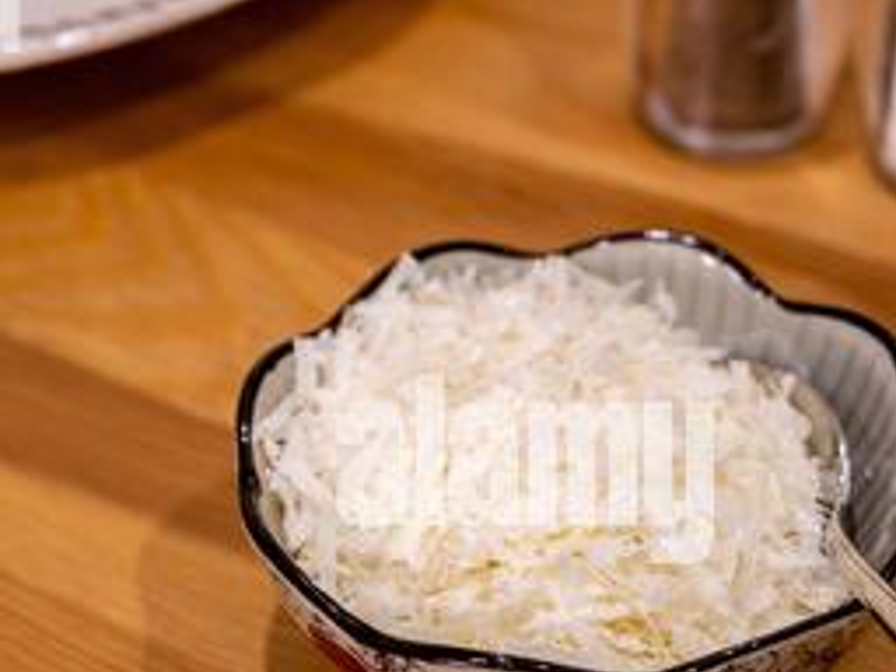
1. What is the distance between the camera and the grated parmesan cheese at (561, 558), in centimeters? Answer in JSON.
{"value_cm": 63.0}
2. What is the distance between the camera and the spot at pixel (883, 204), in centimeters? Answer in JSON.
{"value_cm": 80.0}
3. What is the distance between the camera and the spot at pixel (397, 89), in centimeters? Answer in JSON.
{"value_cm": 84.5}
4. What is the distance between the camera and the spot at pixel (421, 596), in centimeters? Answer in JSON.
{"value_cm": 63.3}
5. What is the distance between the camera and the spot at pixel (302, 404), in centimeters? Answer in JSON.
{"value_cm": 66.6}
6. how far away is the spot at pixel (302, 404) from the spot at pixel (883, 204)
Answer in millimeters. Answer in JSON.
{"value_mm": 191}
